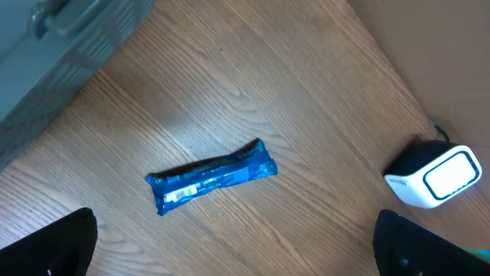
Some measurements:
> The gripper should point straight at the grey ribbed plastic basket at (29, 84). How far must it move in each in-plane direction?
0.125 meters to the left, then 0.026 meters up
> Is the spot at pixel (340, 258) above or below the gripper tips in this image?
below
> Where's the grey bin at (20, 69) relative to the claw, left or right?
left
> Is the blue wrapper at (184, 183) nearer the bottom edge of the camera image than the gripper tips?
no
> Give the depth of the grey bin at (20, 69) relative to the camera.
0.158 meters
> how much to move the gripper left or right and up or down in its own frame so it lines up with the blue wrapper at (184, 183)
0.068 meters to the left, then 0.161 meters down
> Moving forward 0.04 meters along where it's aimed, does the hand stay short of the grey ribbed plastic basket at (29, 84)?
yes
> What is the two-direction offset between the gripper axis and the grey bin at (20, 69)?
0.127 meters to the left, then 0.036 meters up
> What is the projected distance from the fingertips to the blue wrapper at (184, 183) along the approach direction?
0.235 meters
